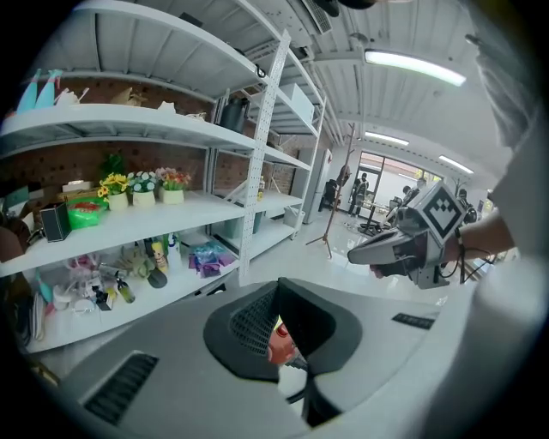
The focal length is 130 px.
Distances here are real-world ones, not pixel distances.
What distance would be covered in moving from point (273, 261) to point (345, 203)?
4.655 m

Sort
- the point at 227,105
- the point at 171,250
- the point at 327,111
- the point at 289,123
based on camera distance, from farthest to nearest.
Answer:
the point at 327,111 → the point at 289,123 → the point at 171,250 → the point at 227,105

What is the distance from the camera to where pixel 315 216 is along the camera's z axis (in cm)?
284.9

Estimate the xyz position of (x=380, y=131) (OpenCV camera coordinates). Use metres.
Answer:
(3.131, -2.609, 2.819)

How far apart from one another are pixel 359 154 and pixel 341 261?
4.735m

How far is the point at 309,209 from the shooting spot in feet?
8.186

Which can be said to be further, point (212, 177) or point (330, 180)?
point (330, 180)

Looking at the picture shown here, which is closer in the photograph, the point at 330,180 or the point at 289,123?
the point at 289,123

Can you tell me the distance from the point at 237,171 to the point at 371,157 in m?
5.343

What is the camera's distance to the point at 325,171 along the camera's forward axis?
2393mm

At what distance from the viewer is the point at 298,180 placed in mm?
2503

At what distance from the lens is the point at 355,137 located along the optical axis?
12.899 feet

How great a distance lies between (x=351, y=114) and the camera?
2.549 m

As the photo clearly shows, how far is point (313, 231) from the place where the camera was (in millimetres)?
2370

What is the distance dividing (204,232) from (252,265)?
0.588m

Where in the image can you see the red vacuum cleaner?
(281,343)

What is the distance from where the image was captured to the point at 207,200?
84.7 centimetres

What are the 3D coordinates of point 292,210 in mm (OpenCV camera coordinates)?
(224, -109, 1798)
